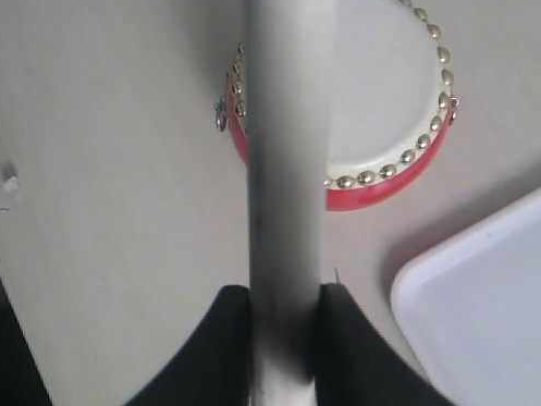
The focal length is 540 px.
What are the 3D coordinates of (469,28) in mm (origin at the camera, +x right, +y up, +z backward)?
(149, 131, -398)

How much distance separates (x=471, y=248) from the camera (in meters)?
0.374

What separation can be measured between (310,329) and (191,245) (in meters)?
0.294

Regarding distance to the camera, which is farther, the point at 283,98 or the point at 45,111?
the point at 45,111

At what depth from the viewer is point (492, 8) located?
1.308 feet

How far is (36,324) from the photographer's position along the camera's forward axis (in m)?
0.393

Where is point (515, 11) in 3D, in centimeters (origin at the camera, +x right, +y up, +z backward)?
(18.4, 14.4, -39.7)

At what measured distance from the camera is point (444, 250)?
1.214 feet

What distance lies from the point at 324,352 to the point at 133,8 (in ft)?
1.265

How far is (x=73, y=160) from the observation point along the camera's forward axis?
1.337ft

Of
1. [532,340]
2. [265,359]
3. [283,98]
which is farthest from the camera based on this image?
[532,340]

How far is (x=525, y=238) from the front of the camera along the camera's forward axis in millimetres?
374

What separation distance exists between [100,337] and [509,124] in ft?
1.085

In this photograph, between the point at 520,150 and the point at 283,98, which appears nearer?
the point at 283,98

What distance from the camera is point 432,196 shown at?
384mm

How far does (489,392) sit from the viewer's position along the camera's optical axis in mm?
365

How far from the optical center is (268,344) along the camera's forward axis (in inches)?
4.13

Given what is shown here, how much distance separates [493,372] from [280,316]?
0.316 m

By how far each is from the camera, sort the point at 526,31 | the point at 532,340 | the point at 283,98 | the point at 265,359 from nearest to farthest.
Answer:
the point at 283,98 → the point at 265,359 → the point at 532,340 → the point at 526,31

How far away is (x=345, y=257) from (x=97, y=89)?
0.227 metres

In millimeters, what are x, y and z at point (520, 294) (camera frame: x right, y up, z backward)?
(171, -62, -370)

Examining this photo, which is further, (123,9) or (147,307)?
(123,9)

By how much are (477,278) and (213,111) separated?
0.734 feet
